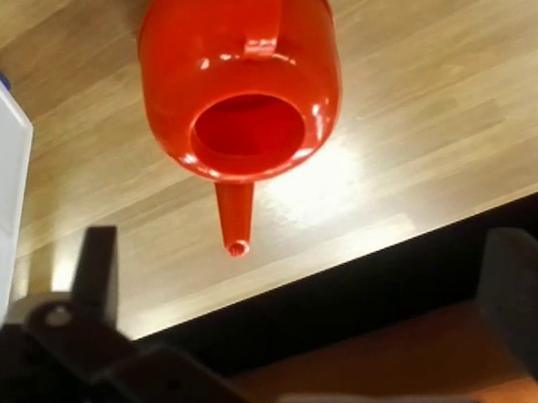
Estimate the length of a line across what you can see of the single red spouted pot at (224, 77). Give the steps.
Real span ≈ 10.9 cm
Edges: (157, 141), (334, 30)
Apparent span = √((334 - 157)² + (141 - 30)²) = 209 px
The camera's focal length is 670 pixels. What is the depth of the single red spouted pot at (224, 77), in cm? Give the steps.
Depth = focal length × real span / apparent span = 670 × 10.9 / 209 = 34.9 cm
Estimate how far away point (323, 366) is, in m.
2.169
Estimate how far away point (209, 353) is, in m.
2.556
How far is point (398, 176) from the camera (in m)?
0.515
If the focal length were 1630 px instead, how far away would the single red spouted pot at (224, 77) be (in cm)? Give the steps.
Depth = focal length × real span / apparent span = 1630 × 10.9 / 209 = 85.0 cm
